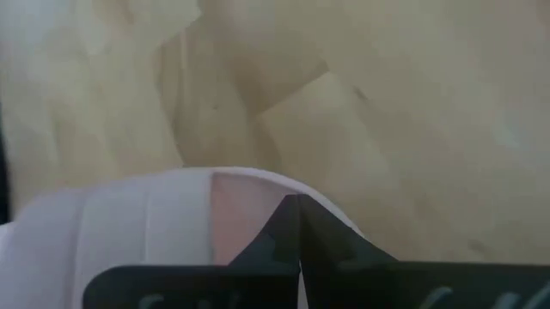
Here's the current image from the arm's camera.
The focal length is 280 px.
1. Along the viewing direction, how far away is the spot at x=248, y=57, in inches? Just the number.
6.0
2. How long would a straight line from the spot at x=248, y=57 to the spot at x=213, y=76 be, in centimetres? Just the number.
2.3
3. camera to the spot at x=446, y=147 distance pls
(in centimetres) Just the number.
11.1
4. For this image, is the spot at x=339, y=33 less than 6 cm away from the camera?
nope
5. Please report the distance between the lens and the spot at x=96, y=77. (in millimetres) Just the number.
194
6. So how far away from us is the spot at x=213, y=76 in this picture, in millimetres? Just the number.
158
